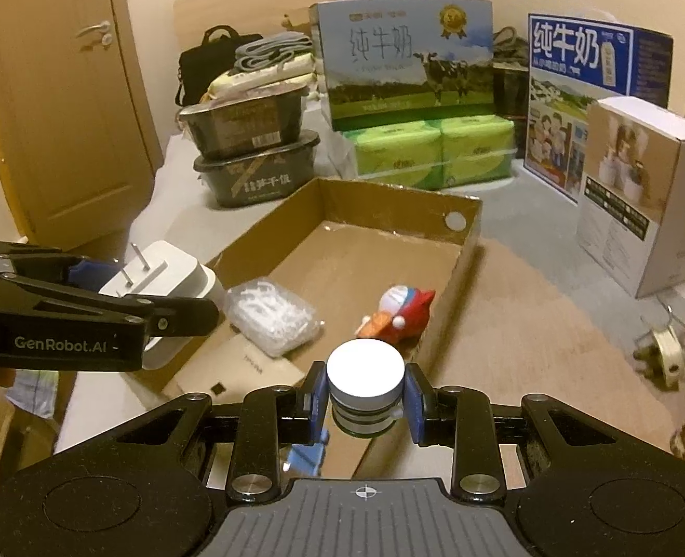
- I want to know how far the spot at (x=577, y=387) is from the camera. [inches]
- 10 in
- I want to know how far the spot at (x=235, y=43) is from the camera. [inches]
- 50 in
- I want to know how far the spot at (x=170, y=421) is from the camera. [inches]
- 3 in
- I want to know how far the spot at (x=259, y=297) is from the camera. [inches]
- 14 in
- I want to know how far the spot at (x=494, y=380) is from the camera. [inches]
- 11 in
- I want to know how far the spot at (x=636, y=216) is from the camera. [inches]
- 12 in
